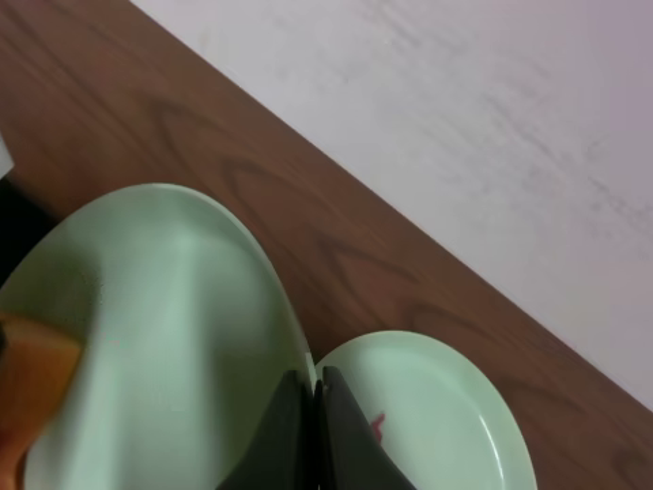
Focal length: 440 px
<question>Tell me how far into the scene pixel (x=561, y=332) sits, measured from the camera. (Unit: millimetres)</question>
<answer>474mm.</answer>
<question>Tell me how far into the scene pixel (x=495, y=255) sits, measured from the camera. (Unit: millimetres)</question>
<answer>449mm.</answer>
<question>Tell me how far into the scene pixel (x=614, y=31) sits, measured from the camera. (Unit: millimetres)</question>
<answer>306mm.</answer>
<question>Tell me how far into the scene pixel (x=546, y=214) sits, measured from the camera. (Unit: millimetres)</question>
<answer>402mm.</answer>
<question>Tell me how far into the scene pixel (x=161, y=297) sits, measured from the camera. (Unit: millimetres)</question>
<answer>142mm.</answer>
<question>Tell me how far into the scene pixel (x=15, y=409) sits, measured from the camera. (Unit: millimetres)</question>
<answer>142mm.</answer>
